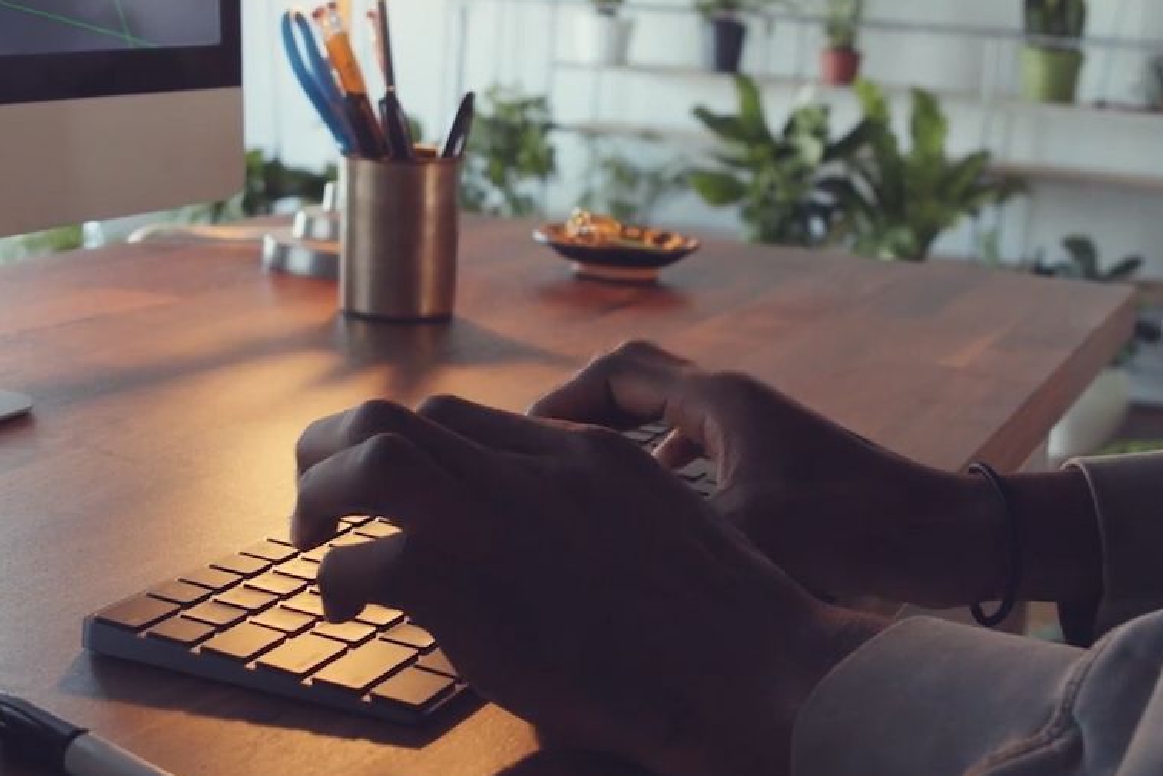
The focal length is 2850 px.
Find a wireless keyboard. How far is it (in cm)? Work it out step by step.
Location: (292, 627)
Edge pixels: (85, 647), (710, 494)
Size in the image = sqrt((710 - 85)^2 + (647 - 494)^2) = 643 px
Actual size: about 18.3 cm
Distance = focal length * actual size / size in the image = 2850 * 18.3 / 643 = 81.1 cm
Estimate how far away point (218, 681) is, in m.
0.799
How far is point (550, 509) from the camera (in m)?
0.795
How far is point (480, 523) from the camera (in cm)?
78.3
